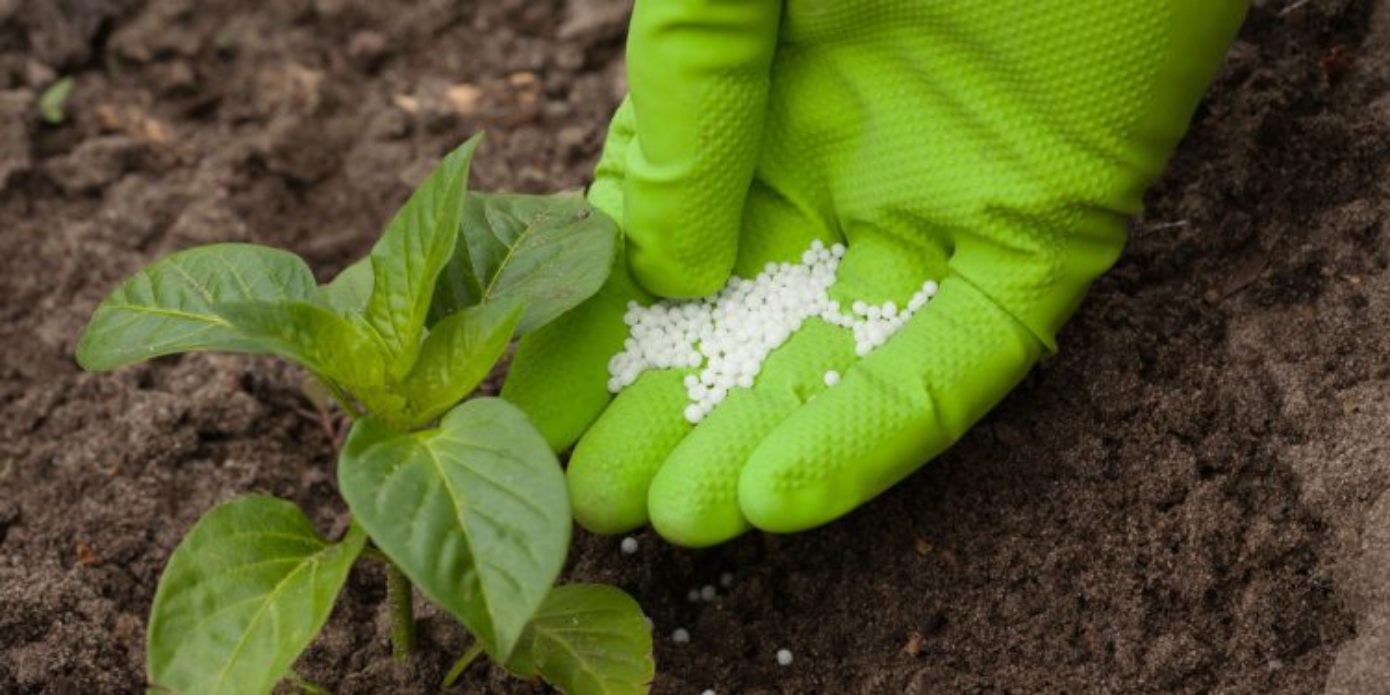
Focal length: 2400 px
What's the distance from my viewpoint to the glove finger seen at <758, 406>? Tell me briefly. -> Approximately 0.566 meters.
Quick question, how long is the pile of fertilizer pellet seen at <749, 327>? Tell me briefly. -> Around 0.082 meters, longest side.
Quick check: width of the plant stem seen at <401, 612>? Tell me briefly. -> 0.005 meters
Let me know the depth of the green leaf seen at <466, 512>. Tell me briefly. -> Roughly 0.491 meters.
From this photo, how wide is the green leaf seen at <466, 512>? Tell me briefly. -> The green leaf seen at <466, 512>: about 0.051 meters.
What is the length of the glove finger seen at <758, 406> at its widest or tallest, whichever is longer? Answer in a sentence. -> It's 0.082 meters long.
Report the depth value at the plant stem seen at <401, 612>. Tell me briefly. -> About 0.558 meters.
